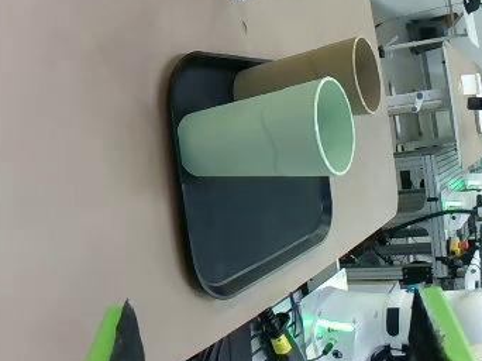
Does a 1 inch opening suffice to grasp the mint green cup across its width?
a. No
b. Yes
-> a.
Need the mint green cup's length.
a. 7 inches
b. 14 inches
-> a.
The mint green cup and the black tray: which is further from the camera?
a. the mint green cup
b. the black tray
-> b.
